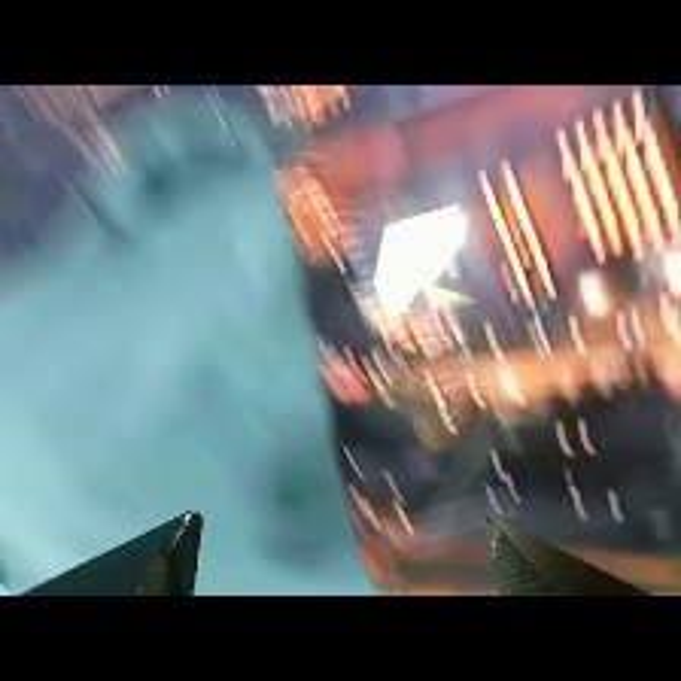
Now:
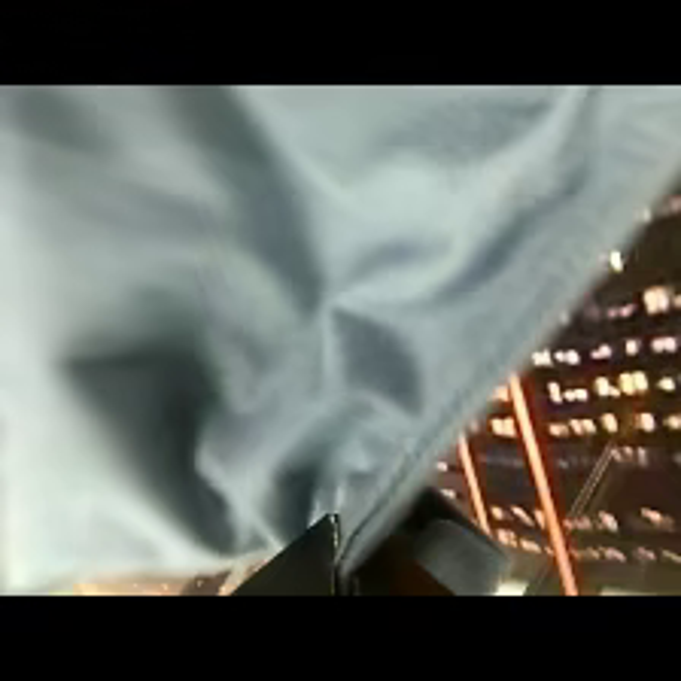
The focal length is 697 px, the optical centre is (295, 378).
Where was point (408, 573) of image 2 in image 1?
on the gripper
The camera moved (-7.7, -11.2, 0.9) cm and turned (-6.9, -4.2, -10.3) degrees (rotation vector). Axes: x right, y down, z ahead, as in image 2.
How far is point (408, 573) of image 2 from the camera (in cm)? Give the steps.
Same point in image 1: it moves with the camera, so can't triangulate
Depth ≈ 12.4 cm
